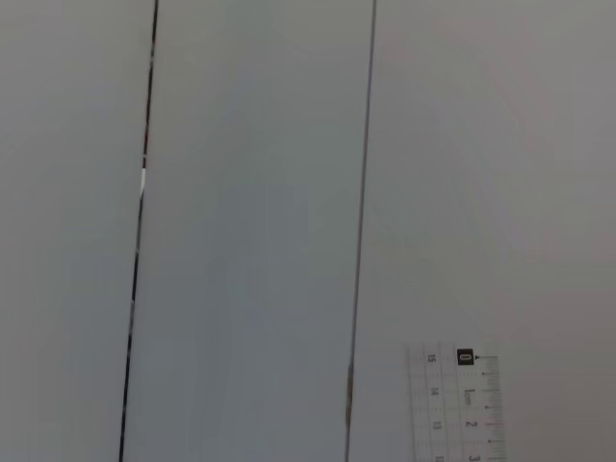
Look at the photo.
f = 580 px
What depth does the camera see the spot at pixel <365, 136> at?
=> approximately 47.6 centimeters
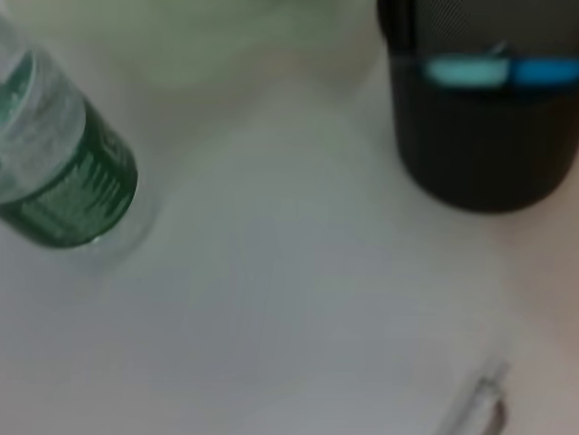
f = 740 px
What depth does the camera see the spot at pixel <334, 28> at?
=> approximately 36.1 centimeters
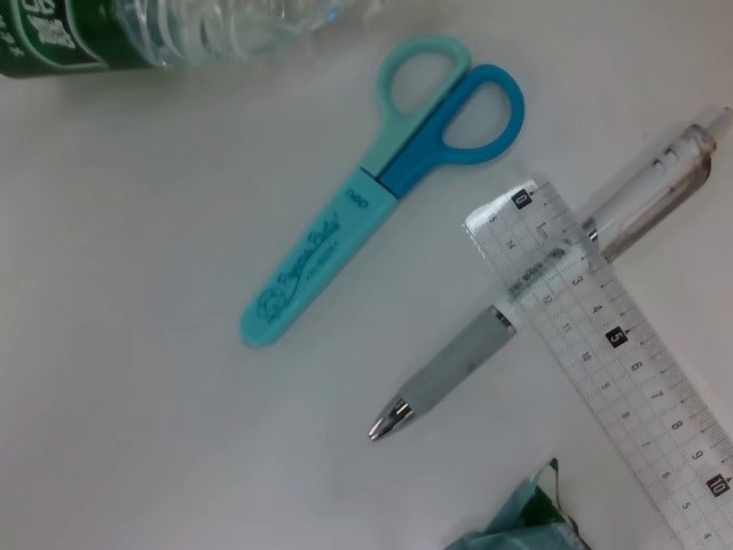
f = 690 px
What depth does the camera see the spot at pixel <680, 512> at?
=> approximately 19.7 centimeters
